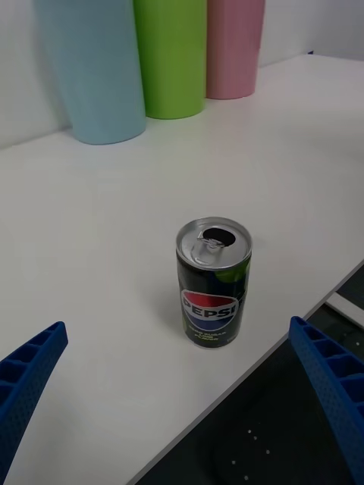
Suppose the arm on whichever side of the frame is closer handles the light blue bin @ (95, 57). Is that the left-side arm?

yes

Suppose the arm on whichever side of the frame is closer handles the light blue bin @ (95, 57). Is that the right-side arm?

no

